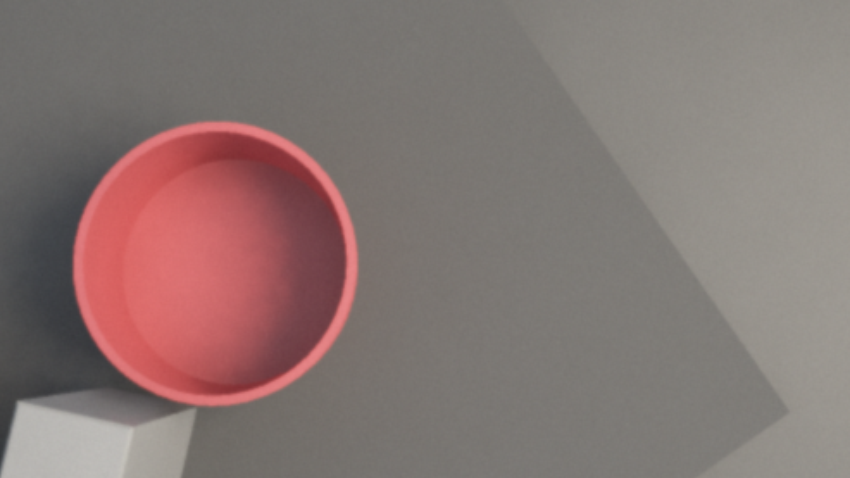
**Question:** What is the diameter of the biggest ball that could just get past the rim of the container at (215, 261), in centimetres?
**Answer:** 7.6

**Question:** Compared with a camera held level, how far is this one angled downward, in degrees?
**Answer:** 86

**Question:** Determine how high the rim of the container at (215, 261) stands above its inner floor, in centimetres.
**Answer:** 5.0

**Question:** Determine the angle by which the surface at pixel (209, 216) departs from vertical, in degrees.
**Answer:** 90

